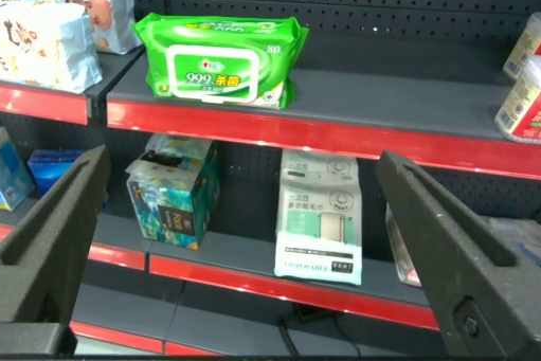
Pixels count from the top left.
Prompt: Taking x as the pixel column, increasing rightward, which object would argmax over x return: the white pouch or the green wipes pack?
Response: the white pouch

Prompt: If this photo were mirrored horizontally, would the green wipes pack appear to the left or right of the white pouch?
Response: right

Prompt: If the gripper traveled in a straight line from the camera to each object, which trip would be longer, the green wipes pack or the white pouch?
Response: the white pouch

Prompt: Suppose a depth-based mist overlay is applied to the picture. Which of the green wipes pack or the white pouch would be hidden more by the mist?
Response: the white pouch

